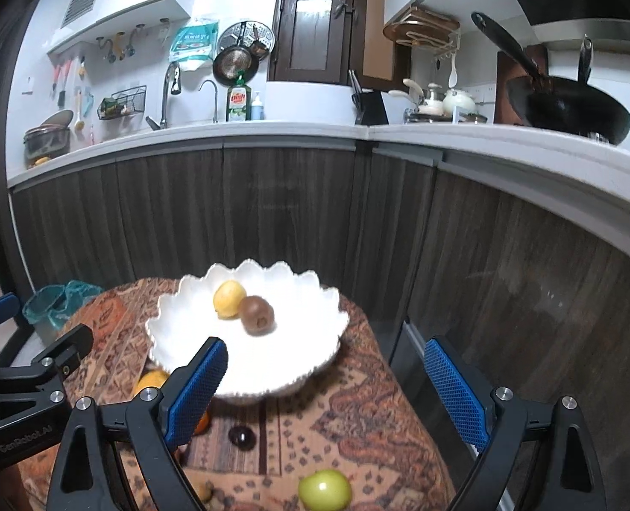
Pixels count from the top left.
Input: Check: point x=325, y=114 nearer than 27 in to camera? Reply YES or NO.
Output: NO
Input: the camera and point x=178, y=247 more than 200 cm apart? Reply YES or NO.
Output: NO
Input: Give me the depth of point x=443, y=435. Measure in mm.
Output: Approximately 341 mm
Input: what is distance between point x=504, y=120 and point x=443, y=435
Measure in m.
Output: Approximately 1.038 m
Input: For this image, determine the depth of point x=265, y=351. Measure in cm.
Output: Approximately 35.9 cm
